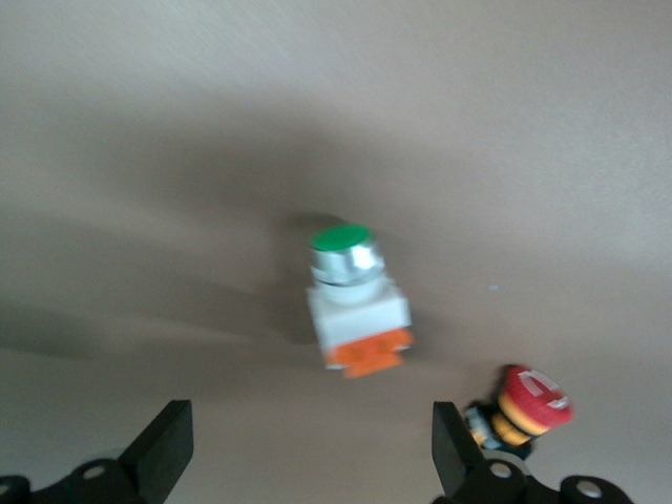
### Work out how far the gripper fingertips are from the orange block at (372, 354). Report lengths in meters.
0.037 m.

